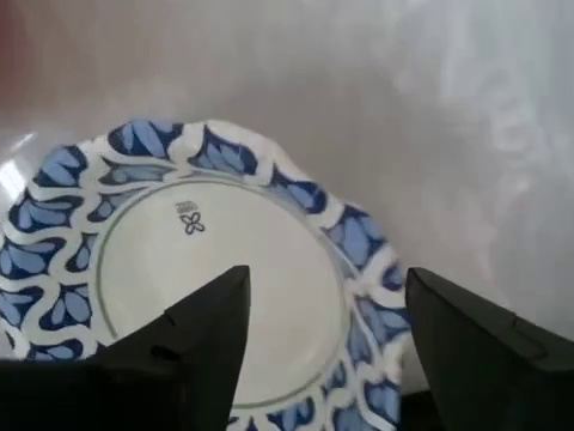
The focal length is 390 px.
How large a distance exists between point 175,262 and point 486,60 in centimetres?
16.6

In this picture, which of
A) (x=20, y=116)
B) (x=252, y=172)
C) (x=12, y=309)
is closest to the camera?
(x=252, y=172)

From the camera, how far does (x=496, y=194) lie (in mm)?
171

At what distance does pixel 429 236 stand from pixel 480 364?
12.0 cm

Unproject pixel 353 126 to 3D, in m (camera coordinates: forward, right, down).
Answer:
(0.171, 0.029, -0.039)

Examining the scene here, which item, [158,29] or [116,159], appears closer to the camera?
[116,159]

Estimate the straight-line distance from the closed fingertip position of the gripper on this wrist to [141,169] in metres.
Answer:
0.087

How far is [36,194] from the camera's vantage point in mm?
141

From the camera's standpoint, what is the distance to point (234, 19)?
16.3cm

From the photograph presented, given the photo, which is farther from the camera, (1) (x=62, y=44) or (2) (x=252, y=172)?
(1) (x=62, y=44)

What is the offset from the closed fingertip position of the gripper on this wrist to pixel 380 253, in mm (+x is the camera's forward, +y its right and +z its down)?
(31, 23, -6)

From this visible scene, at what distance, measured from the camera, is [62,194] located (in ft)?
0.482

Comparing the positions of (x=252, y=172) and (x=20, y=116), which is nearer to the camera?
(x=252, y=172)

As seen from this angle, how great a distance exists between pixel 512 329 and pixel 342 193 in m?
0.120

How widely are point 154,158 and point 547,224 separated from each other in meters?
0.169

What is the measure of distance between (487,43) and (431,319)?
4.67 inches

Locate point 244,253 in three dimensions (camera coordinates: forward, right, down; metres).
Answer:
(0.188, -0.021, 0.018)

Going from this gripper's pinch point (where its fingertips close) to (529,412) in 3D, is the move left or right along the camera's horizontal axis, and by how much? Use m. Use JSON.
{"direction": "right", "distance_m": 0.025}

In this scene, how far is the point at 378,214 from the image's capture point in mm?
184

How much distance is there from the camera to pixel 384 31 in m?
0.155

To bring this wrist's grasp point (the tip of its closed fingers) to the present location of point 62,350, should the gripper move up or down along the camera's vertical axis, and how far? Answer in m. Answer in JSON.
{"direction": "down", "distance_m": 0.043}

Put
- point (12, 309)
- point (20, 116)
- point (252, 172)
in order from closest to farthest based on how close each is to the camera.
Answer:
point (252, 172)
point (12, 309)
point (20, 116)

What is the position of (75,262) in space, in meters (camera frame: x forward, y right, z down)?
(0.178, -0.097, 0.022)

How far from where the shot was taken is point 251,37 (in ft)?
0.540

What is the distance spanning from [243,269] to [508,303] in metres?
0.152

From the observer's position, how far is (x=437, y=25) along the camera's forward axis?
0.496 feet

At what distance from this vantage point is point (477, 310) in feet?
0.250
